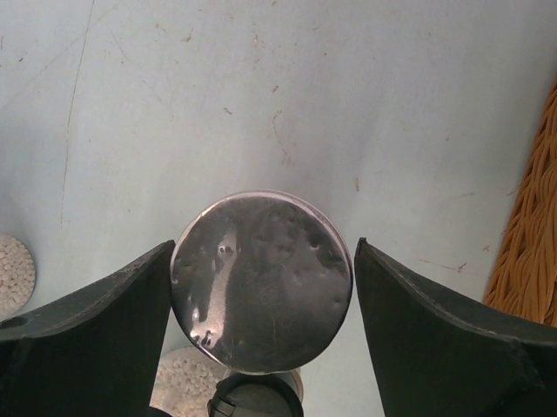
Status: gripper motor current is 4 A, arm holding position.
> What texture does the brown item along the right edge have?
It has a woven, wicker-like texture.
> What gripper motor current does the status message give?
The gripper motor current is 4 A.
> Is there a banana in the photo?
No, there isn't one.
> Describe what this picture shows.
A dark gripper has a shiny, round, dark-topped object between its two fingers above a scuffed pale surface, with a brown woven item at the right edge.
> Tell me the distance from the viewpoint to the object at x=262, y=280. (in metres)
0.113 m.
